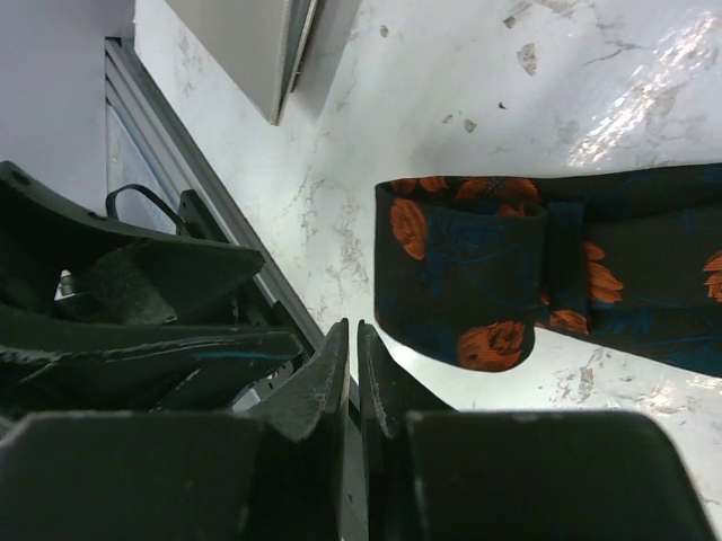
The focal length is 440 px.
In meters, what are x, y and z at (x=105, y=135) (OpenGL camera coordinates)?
(-0.328, 0.176, -0.565)

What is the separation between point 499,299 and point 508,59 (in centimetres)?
9.5

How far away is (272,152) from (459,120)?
152mm

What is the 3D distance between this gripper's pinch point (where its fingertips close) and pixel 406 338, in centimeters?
2.6

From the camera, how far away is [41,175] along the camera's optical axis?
1.801 feet

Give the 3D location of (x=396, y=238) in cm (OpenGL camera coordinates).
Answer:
(1.4, 1.2, -16.4)

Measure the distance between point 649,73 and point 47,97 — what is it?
0.57 m

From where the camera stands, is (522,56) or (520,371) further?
(520,371)

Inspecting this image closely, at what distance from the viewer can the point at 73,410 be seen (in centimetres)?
14.8

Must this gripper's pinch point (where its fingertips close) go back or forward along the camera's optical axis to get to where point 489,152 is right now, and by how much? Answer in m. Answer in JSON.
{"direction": "forward", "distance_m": 0.033}

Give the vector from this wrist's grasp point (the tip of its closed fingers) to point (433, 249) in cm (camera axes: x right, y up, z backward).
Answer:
(2.7, 2.8, 0.2)

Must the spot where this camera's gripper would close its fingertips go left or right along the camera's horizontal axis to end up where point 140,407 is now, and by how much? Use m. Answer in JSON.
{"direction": "left", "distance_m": 0.078}

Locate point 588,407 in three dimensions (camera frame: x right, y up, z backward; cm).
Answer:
(9.5, -5.6, -18.1)

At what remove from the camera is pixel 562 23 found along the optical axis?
14.9cm

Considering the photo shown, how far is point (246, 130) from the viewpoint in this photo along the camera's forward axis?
31.6 cm

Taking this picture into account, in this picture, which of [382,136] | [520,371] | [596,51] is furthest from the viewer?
[382,136]

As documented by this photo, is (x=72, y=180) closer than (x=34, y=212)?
No

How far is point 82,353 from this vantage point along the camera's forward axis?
13.5 centimetres

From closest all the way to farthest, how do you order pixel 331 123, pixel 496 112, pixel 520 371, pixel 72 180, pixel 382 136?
1. pixel 496 112
2. pixel 520 371
3. pixel 382 136
4. pixel 331 123
5. pixel 72 180

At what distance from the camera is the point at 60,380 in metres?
0.14

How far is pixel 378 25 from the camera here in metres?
0.20

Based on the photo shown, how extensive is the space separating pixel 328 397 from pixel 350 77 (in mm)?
187

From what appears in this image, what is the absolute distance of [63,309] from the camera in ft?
0.64

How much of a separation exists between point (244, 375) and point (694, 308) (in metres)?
0.16

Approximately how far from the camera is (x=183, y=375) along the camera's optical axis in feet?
0.53

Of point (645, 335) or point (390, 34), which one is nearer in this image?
point (645, 335)

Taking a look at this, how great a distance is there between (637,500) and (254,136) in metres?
0.32
